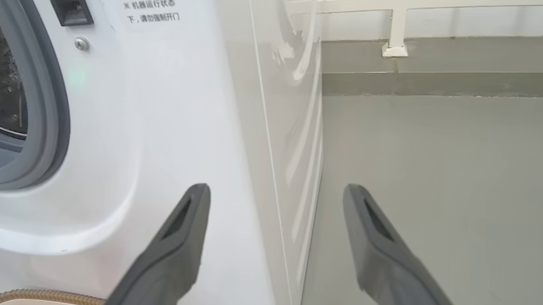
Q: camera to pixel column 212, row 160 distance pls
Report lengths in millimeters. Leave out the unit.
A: 227
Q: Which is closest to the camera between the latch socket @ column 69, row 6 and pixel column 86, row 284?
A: latch socket @ column 69, row 6
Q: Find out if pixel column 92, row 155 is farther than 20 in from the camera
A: no
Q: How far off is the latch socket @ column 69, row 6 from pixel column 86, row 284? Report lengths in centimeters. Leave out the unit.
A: 32.9
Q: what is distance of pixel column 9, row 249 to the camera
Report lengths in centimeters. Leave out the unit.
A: 38.1
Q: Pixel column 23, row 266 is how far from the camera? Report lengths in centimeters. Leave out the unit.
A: 40.2
